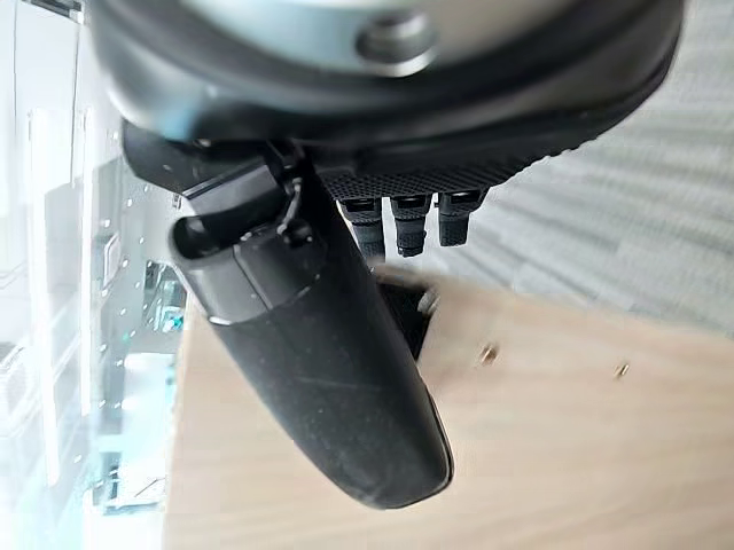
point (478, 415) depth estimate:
111 mm
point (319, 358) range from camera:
68 mm
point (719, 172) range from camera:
589 mm
